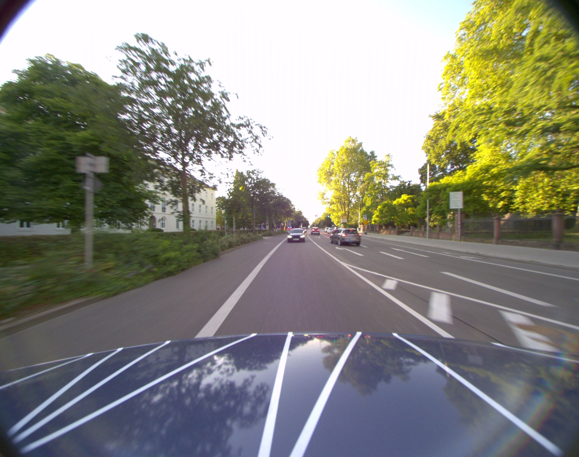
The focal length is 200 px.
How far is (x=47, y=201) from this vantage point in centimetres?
1101

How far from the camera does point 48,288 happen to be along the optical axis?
4.58 m

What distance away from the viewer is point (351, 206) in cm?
6381

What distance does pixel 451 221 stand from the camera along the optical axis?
2438cm

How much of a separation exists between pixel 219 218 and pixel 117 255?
6564 cm

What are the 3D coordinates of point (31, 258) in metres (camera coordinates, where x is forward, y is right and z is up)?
(8.59, -10.93, -1.17)

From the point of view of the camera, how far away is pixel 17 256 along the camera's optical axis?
26.2ft

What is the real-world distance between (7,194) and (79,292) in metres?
10.7

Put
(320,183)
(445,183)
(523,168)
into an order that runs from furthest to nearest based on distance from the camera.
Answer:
(320,183)
(445,183)
(523,168)

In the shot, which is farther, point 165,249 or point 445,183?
point 445,183

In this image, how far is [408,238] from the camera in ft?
81.4

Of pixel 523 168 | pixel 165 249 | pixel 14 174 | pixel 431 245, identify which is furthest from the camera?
pixel 431 245

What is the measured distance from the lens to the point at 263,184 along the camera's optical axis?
2505cm

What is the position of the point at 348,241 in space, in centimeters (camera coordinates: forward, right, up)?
(1522, 434, -82)

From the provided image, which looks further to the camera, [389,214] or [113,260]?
[389,214]

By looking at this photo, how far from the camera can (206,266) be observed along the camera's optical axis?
9668 mm

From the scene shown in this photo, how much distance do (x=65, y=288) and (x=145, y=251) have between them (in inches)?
115

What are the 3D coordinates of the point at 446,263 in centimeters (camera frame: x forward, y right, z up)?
(930, 713, -151)

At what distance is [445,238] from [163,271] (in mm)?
24540

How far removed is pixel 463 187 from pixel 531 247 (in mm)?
8611

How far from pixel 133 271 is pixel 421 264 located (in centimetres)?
1085

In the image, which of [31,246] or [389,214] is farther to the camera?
[389,214]

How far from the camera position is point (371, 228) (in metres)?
47.7
